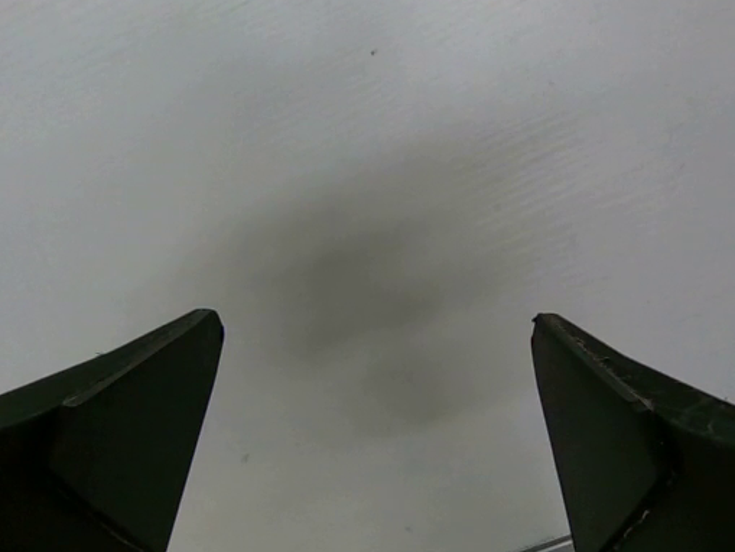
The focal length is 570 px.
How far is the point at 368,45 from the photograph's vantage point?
0.227m

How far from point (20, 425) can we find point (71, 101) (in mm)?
198

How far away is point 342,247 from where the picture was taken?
0.862ft

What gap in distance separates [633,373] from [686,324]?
0.708 feet

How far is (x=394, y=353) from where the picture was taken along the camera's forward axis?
0.286 m

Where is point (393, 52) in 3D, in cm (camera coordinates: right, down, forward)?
(1.1, -9.1, 22.8)

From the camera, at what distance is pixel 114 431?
10.0 centimetres

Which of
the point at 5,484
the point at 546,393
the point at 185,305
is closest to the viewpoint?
the point at 5,484

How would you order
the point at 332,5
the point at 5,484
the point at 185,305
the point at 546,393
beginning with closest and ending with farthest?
1. the point at 5,484
2. the point at 546,393
3. the point at 332,5
4. the point at 185,305

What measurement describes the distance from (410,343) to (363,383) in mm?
34

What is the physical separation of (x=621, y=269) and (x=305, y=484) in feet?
0.670

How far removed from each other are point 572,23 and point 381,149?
93mm

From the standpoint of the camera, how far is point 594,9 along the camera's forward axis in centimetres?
22.1

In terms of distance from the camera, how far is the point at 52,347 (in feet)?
0.930

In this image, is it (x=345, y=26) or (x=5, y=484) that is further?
(x=345, y=26)

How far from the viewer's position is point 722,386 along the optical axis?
0.969 feet

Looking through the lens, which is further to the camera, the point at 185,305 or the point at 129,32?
the point at 185,305

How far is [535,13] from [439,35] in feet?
0.129

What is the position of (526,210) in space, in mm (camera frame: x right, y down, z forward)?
(73, -30, 255)

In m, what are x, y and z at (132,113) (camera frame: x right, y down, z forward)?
(-0.098, -0.068, 0.238)

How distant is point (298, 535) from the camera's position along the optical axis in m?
0.336

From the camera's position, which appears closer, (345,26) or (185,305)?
(345,26)

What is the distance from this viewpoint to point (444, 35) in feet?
0.740
